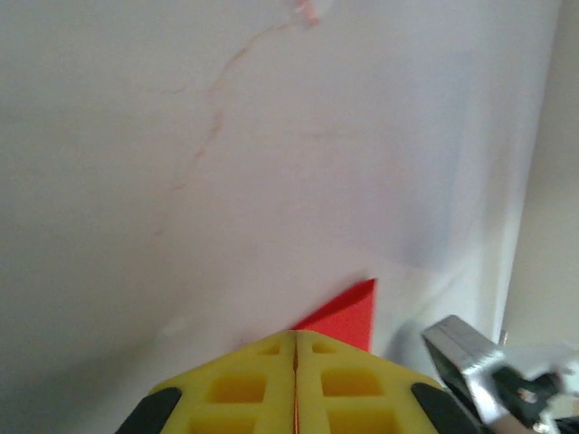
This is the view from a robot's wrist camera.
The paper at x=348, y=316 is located 74 mm from the end effector's fingertips.
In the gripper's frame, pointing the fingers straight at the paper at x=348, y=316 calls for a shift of 25 mm right and 40 mm down.
